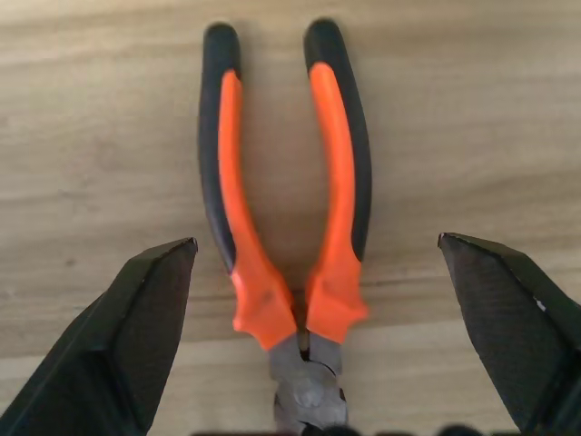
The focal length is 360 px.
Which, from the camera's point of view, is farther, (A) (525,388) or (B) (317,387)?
(B) (317,387)

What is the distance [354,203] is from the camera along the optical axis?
4.55 inches

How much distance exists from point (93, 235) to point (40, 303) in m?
0.034

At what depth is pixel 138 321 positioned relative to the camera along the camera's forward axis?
68 millimetres

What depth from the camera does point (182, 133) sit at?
0.420 feet

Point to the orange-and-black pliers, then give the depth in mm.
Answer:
(339, 182), 115 mm

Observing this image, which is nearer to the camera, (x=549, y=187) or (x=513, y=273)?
(x=513, y=273)

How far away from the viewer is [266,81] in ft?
0.420

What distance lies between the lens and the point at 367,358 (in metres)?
0.134

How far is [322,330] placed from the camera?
0.378 feet

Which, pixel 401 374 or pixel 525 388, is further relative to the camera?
pixel 401 374

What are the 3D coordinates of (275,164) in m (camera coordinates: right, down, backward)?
(-0.004, -0.019, -0.128)

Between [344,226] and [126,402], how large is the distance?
76 mm

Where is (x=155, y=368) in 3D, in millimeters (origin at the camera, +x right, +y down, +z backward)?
(-27, 31, -74)

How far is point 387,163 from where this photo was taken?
129mm

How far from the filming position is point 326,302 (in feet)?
0.376

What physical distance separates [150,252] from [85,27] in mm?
93

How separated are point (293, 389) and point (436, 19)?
136mm
